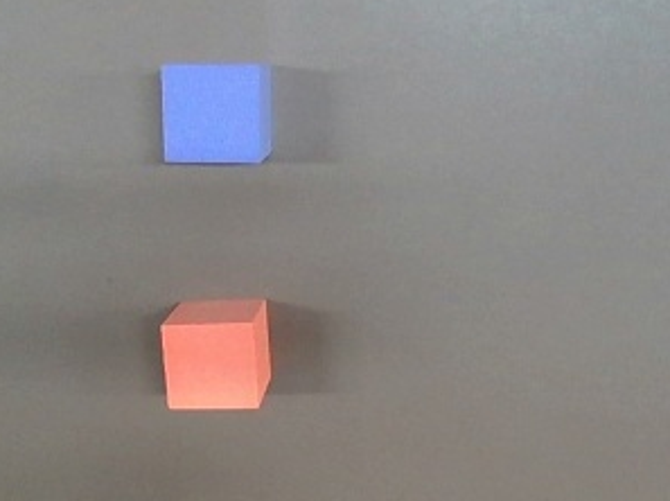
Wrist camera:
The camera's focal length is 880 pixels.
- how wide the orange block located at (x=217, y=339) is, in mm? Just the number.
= 70
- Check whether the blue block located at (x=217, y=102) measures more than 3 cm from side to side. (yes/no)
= yes
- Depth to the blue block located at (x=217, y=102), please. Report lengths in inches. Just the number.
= 21.0
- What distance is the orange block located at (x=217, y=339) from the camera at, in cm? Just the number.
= 57.5
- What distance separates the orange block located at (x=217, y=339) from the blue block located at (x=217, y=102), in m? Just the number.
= 0.154
